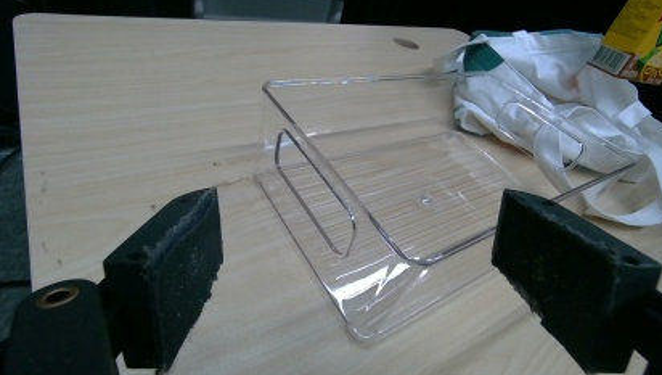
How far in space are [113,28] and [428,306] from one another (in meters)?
0.46

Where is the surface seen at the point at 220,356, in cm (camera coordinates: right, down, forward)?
(-5.6, 8.6, 17.8)

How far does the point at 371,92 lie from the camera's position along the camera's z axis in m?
0.35

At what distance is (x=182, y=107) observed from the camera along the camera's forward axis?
327 millimetres

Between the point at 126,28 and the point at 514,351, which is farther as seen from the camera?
the point at 126,28

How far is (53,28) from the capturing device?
380mm

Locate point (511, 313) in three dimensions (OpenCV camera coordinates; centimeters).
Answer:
(12.4, 8.6, 23.9)

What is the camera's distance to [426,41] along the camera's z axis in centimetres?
65.5

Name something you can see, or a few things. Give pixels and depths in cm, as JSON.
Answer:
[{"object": "tray", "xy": [404, 201], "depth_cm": 30.0}]

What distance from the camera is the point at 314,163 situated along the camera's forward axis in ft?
0.62

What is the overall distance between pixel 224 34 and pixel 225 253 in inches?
14.07

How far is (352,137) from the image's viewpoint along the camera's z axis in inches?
13.94

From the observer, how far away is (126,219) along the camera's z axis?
223 millimetres

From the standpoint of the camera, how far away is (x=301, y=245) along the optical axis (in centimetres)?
24.1

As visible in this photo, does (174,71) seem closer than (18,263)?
Yes

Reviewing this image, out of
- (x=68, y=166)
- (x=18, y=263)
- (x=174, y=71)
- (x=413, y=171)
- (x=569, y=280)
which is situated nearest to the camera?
(x=569, y=280)

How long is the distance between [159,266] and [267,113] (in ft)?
0.58

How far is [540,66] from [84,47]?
1.892ft
